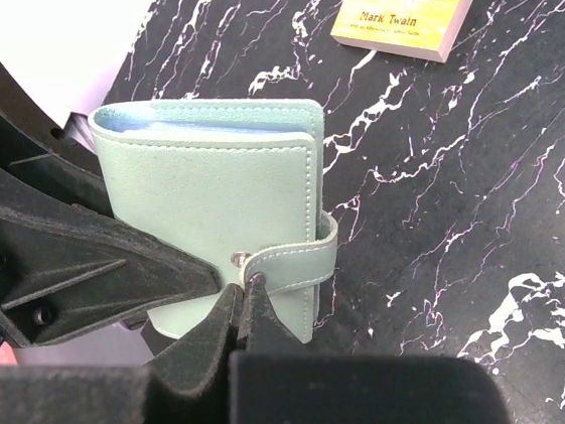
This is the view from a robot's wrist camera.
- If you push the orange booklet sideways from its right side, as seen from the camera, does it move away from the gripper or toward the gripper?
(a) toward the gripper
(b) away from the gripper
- a
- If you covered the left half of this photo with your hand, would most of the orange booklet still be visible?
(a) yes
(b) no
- a
